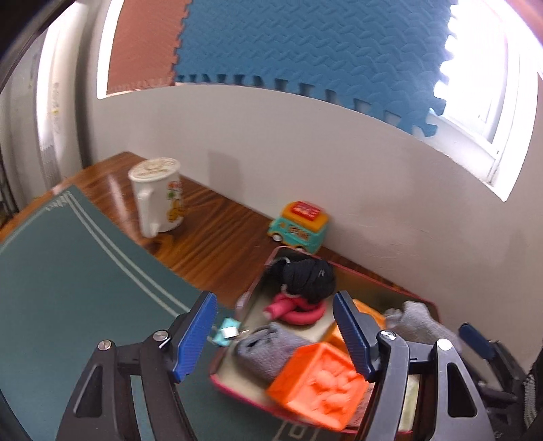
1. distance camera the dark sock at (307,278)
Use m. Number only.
0.218
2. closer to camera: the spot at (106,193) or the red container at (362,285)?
red container at (362,285)
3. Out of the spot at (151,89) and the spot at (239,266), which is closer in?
spot at (239,266)
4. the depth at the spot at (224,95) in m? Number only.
0.297
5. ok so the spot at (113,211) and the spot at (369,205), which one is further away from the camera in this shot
spot at (113,211)
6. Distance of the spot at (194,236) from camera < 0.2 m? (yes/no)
no
